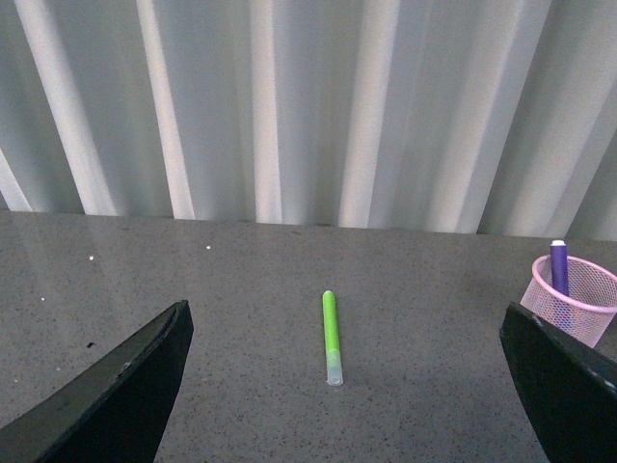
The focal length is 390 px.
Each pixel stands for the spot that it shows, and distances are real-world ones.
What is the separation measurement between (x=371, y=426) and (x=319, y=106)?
447 millimetres

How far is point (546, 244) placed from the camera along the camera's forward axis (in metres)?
0.66

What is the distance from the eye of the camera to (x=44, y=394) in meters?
0.37

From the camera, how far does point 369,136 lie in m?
0.58

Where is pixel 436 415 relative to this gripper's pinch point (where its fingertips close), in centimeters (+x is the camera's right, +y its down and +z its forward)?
(11.4, 15.0, 26.6)

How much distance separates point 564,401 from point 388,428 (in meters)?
0.31

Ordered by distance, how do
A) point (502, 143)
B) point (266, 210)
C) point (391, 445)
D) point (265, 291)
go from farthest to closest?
point (266, 210) > point (502, 143) > point (265, 291) > point (391, 445)

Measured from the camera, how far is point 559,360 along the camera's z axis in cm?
7.9

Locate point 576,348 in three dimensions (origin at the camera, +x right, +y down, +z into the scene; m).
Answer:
(0.056, 0.023, 0.080)

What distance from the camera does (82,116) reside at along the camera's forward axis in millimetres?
578

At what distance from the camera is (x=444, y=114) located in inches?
23.42

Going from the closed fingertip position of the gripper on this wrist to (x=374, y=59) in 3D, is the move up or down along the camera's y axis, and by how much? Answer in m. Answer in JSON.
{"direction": "up", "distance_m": 0.262}

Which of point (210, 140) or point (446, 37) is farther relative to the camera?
point (210, 140)

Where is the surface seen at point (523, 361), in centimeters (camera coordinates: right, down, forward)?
(5.1, 2.9, 9.0)

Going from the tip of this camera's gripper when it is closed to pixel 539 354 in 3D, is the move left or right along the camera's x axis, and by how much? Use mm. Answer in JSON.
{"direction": "right", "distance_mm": 43}

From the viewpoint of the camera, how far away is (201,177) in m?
0.64

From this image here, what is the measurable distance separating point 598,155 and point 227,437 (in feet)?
2.15

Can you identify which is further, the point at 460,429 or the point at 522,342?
the point at 460,429

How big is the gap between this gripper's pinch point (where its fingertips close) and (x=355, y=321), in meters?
0.39

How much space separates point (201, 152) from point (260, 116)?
0.401 feet

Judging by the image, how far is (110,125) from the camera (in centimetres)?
61.1

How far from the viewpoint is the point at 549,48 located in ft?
1.77

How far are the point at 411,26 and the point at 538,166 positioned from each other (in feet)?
1.00

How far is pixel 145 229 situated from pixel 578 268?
24.73 inches

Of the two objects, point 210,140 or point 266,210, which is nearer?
point 210,140

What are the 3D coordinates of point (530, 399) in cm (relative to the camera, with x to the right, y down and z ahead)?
(5.1, 3.7, 8.8)

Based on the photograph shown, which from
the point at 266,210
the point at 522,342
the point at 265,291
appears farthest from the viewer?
the point at 266,210
